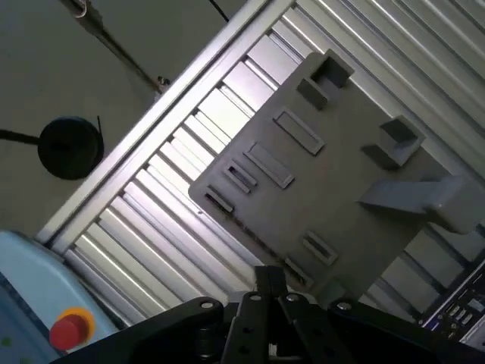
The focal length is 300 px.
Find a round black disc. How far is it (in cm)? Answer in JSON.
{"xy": [70, 145], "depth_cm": 110.5}
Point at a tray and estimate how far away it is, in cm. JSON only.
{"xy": [340, 174], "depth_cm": 31.9}
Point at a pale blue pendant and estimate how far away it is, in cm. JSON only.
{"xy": [23, 273], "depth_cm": 29.1}
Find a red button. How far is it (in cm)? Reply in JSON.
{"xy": [70, 329], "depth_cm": 27.4}
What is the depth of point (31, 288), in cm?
29.2
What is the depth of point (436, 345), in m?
0.09
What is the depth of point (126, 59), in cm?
55.6
